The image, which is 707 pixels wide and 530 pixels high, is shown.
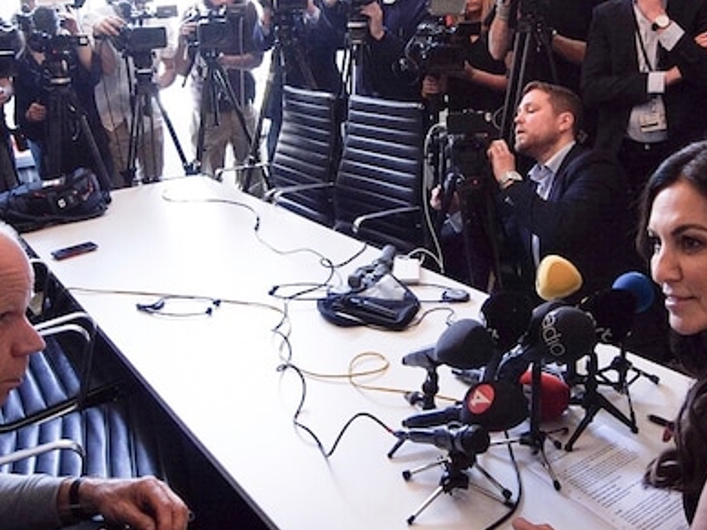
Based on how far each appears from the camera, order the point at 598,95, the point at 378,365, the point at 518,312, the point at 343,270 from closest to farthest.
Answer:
1. the point at 518,312
2. the point at 378,365
3. the point at 343,270
4. the point at 598,95

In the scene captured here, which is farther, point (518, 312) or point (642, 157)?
point (642, 157)

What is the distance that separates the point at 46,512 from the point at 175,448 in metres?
0.54

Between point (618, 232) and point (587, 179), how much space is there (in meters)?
0.20

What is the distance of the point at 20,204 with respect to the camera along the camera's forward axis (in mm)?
2701

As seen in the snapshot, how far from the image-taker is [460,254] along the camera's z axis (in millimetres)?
2851

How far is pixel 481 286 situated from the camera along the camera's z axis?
2.79 m

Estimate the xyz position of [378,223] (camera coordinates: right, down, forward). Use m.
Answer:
(0.10, -0.17, 2.67)

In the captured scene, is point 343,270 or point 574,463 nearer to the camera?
point 574,463

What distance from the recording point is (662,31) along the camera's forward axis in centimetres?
237

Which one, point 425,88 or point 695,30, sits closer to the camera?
point 695,30

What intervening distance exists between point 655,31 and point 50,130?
2.85 meters

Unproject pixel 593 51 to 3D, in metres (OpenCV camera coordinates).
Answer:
(0.95, -0.84, 2.60)

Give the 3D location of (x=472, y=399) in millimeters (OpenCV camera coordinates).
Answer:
(198, 213, 1158)

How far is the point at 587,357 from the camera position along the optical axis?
139 cm

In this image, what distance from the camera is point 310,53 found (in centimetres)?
373

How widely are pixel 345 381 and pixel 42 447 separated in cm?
69

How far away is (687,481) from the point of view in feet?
3.41

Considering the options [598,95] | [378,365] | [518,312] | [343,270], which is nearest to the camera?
[518,312]

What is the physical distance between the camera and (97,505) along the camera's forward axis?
131 centimetres

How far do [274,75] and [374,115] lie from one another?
1.19 metres

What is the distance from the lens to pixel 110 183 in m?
3.85

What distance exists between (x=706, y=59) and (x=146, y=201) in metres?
2.26
